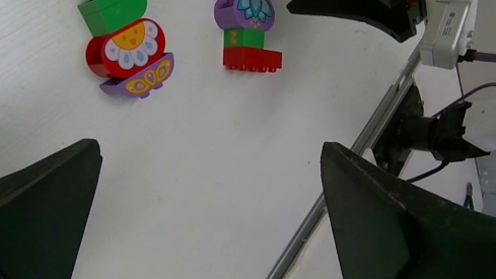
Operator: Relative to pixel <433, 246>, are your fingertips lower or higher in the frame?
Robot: higher
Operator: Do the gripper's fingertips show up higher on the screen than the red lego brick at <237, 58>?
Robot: no
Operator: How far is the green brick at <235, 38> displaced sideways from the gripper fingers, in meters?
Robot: right: 0.018 m
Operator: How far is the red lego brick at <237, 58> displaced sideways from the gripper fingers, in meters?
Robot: right: 0.020 m
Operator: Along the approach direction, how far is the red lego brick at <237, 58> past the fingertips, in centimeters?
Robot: ~22.7 cm
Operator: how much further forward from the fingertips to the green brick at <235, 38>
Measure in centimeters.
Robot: ~24.6 cm
